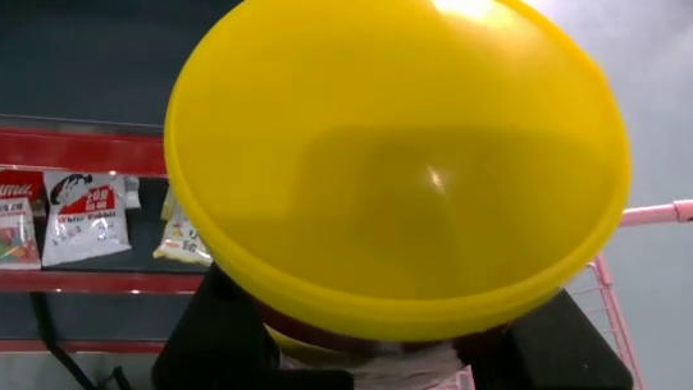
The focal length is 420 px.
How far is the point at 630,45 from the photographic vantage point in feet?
6.881

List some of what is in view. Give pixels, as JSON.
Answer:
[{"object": "held can", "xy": [397, 138]}]

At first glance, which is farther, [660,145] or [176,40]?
[660,145]

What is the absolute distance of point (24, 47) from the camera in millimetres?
360

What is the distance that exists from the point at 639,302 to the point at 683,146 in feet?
2.625

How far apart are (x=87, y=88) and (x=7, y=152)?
8.2cm

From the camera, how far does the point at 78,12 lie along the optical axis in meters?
0.393

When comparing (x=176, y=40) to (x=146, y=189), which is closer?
(x=176, y=40)

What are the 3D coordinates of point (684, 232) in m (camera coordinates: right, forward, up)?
(1.234, 1.581, -0.135)

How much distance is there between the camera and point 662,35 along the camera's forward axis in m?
2.189

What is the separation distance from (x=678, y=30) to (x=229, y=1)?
8.751ft

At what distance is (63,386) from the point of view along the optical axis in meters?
0.970

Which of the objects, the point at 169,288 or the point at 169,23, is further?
the point at 169,288

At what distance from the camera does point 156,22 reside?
40.3 centimetres

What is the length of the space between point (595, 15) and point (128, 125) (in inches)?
98.12

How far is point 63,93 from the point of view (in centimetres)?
34.1

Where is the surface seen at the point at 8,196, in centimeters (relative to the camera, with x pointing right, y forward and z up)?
(-54.4, 65.4, -0.2)

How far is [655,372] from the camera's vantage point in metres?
1.379
